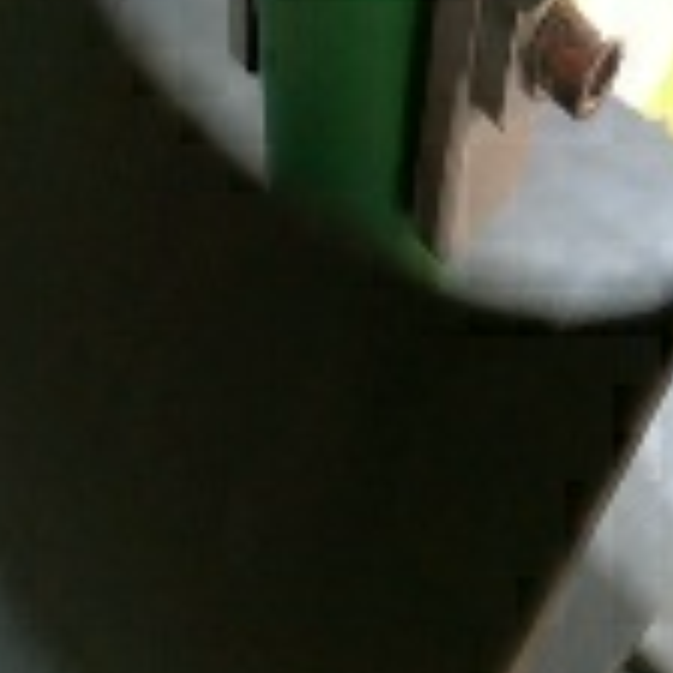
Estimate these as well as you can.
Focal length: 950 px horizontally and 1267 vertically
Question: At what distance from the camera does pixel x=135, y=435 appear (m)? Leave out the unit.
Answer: 0.125

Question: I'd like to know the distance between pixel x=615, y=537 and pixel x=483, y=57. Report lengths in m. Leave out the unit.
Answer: 0.244

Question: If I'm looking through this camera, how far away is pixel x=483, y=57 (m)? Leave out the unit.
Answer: 0.109

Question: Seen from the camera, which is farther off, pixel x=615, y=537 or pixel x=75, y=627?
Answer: pixel x=615, y=537

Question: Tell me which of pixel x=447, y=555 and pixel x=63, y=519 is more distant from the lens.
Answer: pixel x=63, y=519

